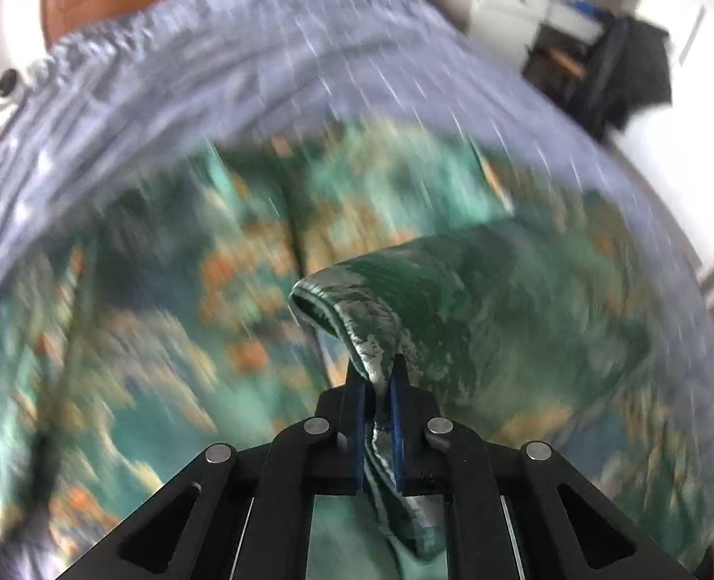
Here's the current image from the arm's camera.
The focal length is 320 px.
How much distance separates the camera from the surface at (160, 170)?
Approx. 24.6 centimetres.
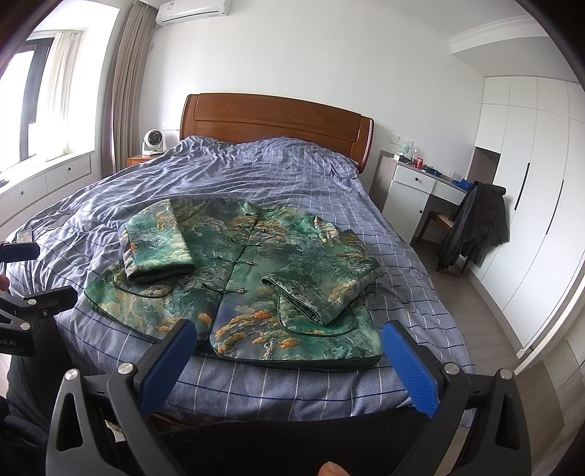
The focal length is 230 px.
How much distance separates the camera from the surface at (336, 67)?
Approx. 155.8 centimetres.
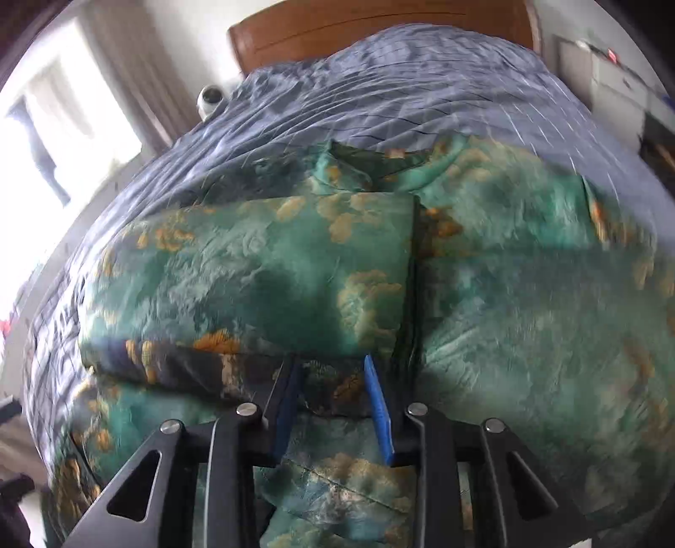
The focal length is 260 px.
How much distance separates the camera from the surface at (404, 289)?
Approx. 12.0 centimetres.
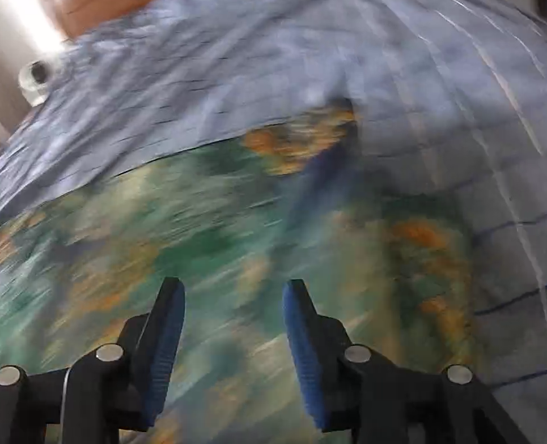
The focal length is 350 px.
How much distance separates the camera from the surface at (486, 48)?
Approx. 27.7 centimetres.
